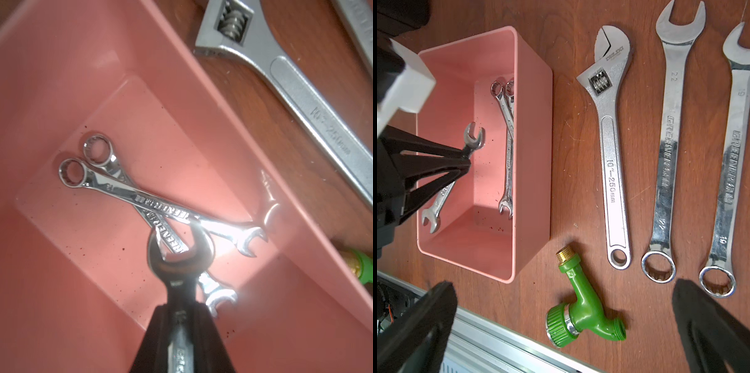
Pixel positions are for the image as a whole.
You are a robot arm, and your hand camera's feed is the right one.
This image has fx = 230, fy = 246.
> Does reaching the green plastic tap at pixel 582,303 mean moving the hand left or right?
Hmm, right.
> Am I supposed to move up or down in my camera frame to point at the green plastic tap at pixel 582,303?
Head down to aim at the green plastic tap at pixel 582,303.
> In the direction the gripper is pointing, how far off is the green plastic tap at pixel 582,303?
About 102 mm.
